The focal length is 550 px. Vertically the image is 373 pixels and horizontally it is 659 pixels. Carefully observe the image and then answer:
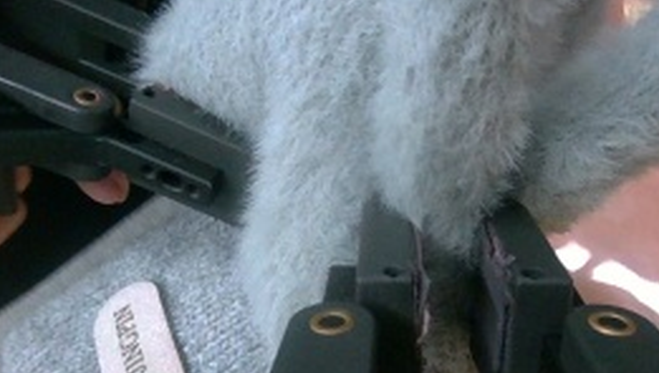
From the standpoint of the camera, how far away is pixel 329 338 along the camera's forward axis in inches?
2.59

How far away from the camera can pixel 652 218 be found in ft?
0.80

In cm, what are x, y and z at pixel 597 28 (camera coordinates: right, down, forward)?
(5.3, -3.1, 10.5)

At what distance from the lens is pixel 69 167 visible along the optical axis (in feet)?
0.45

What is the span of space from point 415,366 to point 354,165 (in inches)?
1.49

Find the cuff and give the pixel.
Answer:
(66, 354)

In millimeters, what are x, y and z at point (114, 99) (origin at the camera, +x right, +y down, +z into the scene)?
(-49, -20, 132)

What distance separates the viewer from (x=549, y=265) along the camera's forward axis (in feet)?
0.24

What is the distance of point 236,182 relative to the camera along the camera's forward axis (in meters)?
0.14

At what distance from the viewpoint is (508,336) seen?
0.07 meters

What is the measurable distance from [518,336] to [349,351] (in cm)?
2.6

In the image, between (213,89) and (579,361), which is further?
(213,89)

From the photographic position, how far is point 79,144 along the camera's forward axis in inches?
5.08

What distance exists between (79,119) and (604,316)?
111 millimetres

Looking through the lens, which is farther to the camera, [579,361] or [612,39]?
[612,39]

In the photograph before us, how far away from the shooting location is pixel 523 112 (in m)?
0.09

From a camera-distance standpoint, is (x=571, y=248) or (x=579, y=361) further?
(x=571, y=248)
